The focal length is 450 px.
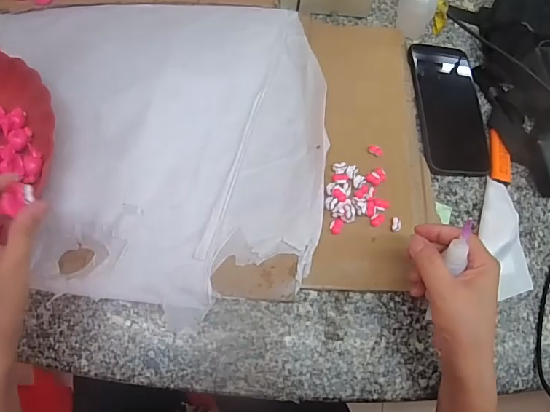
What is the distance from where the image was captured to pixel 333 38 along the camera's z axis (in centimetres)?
48.2

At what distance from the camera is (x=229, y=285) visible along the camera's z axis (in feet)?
1.274

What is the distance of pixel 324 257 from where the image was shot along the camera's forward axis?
0.404m

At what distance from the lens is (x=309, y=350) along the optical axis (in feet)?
1.269

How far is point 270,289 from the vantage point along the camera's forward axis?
389 millimetres

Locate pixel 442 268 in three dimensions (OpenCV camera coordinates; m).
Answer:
(0.132, 0.048, 0.331)

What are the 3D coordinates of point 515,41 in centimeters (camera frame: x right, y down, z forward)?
(29.4, -19.8, 46.0)

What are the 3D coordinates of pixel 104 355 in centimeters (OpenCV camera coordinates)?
(-15.4, 13.8, 37.1)

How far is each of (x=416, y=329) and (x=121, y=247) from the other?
285 mm

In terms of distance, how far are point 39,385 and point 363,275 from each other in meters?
0.861

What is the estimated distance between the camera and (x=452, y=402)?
33.3 centimetres

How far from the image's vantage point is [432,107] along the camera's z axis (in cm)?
169.6

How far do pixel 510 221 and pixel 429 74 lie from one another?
138.8 centimetres

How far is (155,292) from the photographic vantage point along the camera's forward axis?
388 millimetres

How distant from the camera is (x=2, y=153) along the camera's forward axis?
1.204 ft
